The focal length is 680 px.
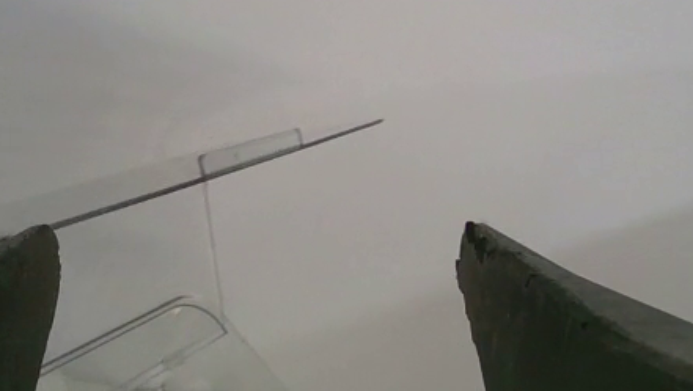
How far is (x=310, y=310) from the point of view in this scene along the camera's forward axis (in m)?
0.772

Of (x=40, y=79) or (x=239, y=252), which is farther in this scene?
(x=239, y=252)

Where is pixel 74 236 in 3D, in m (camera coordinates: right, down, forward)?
(-0.262, 0.040, 0.627)

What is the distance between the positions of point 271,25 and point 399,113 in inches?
5.91

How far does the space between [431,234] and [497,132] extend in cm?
13.8

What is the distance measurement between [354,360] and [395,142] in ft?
1.112

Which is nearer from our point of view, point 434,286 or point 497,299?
point 497,299

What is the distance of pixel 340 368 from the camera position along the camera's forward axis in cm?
85.9

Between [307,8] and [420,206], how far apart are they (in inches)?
10.08

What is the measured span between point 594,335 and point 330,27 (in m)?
0.471

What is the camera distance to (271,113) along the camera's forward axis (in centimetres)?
58.0

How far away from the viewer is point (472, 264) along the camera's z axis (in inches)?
5.59

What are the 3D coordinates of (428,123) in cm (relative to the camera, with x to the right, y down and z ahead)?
(7.2, -6.6, 62.3)

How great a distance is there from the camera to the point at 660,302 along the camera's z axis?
89.3 centimetres

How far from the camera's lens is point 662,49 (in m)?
0.620

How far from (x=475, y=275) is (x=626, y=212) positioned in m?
0.680

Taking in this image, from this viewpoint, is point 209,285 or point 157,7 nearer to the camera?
point 157,7

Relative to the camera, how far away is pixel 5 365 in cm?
11.1

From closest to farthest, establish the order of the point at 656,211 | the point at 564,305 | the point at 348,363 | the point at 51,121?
the point at 564,305 → the point at 51,121 → the point at 656,211 → the point at 348,363

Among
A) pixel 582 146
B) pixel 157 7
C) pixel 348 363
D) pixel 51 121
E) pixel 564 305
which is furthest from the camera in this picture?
pixel 348 363

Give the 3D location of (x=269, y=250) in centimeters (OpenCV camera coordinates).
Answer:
(-8.1, 5.6, 69.3)

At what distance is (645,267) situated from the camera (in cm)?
83.9

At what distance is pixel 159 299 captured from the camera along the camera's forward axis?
71.2 cm
